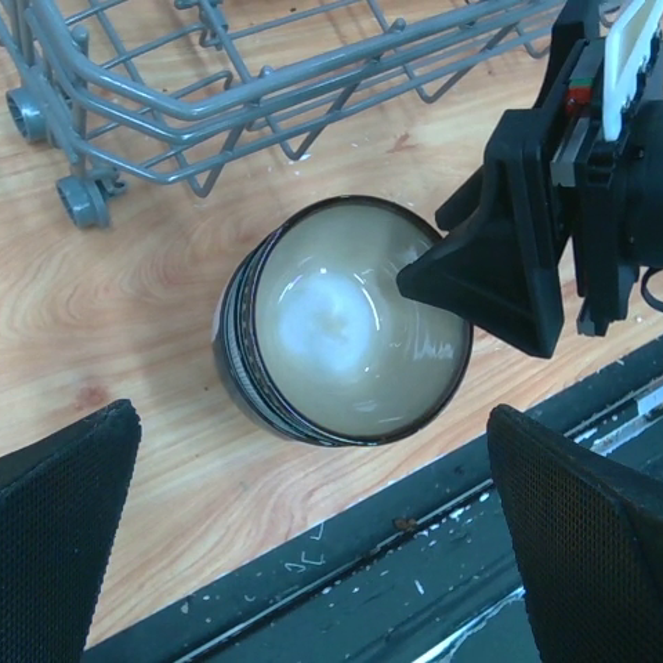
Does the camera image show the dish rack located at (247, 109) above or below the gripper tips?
Above.
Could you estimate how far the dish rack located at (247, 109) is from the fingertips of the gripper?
Roughly 131 mm.
